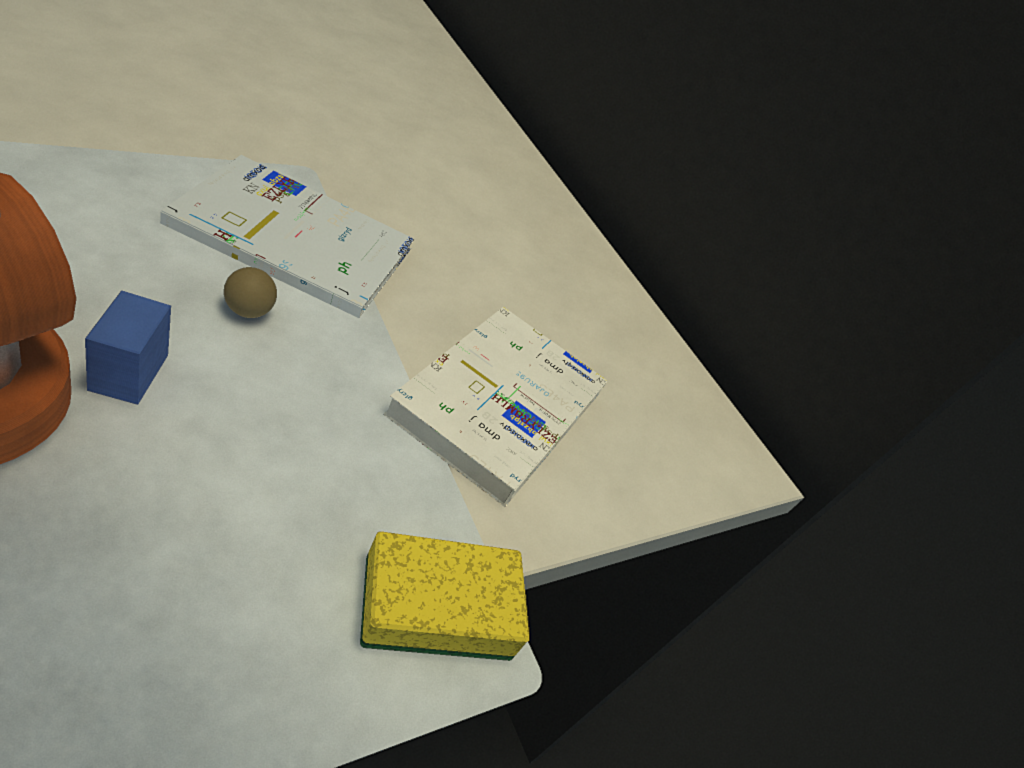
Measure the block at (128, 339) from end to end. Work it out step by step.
True size: about 6.9 cm
Edge pixels: (111, 396), (141, 297)
Size in pixels = sqrt((141 - 111)^2 + (396 - 297)^2) = 103 px
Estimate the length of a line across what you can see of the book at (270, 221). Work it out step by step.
True size: about 18.8 cm
Edge pixels: (196, 186), (388, 278)
Size in pixels = sqrt((388 - 196)^2 + (278 - 186)^2) = 213 px
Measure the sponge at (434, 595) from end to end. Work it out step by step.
True size: about 10.0 cm
Edge pixels: (364, 589), (525, 603)
Size in pixels = sqrt((525 - 364)^2 + (603 - 589)^2) = 162 px
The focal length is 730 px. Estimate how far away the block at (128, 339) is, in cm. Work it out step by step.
Depth = focal length * true size / size in pixels = 730 * 6.9 / 103 = 48.9 cm
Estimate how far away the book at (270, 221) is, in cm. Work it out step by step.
Depth = focal length * true size / size in pixels = 730 * 18.8 / 213 = 64.4 cm
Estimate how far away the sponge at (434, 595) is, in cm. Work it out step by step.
Depth = focal length * true size / size in pixels = 730 * 10.0 / 162 = 45.1 cm
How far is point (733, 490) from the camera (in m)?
0.65
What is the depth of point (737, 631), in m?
1.56
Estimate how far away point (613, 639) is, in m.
0.99
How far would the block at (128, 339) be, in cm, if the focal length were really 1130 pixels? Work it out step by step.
Depth = focal length * true size / size in pixels = 1130 * 6.9 / 103 = 75.7 cm
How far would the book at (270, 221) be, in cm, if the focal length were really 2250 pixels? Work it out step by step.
Depth = focal length * true size / size in pixels = 2250 * 18.8 / 213 = 198.6 cm
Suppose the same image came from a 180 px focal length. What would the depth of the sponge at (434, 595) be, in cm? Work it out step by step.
Depth = focal length * true size / size in pixels = 180 * 10.0 / 162 = 11.1 cm
